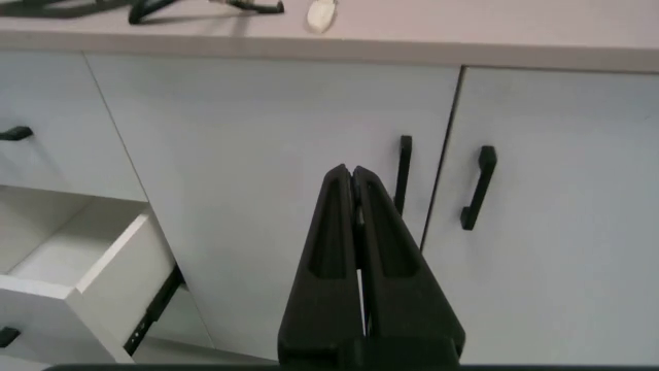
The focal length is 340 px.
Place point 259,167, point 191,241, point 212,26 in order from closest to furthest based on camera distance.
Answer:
point 212,26
point 259,167
point 191,241

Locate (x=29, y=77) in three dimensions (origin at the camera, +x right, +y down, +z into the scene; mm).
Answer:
(-360, -133, 406)

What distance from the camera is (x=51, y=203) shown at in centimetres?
69.1

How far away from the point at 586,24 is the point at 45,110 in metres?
0.632

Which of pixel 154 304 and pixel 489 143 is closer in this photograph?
pixel 489 143

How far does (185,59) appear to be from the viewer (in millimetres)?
353

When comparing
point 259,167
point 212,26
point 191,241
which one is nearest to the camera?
point 212,26

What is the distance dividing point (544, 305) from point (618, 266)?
12.6 centimetres

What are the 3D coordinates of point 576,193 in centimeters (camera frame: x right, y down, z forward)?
(29.9, 0.8, 39.9)

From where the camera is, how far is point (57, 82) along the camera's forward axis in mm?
404

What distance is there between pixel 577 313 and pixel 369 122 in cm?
48.4

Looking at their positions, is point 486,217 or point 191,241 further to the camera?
point 191,241

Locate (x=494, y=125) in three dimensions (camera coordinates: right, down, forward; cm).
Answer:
(18.0, -6.6, 35.9)

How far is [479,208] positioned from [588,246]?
0.184m

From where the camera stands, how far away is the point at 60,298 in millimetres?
385

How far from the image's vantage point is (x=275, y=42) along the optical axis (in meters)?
0.315

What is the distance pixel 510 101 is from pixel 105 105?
1.526 ft

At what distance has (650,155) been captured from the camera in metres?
0.349

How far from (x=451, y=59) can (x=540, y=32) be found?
3.40 inches

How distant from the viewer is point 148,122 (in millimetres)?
415

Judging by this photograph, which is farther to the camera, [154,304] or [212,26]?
[154,304]

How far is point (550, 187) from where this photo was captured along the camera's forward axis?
0.400m

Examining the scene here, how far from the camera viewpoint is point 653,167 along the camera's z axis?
35.8cm
